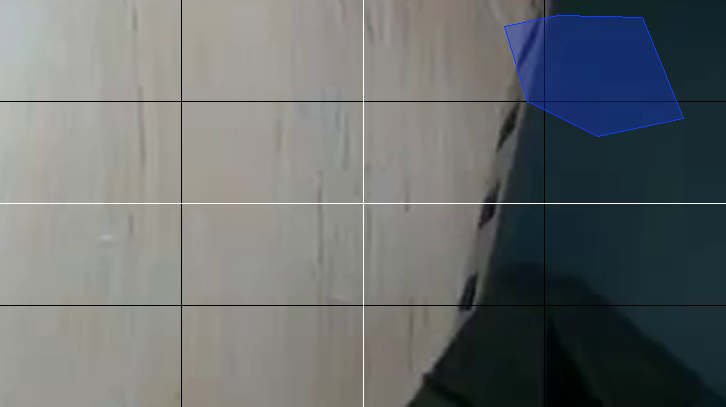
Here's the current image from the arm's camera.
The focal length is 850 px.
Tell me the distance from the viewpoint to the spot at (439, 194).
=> 158 mm
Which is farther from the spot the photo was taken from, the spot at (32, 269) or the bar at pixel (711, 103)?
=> the spot at (32, 269)
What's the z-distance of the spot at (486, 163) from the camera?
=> 159 mm
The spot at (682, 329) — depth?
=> 101 mm
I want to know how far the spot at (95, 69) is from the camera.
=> 163 mm
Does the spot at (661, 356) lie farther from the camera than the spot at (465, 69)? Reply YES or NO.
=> NO
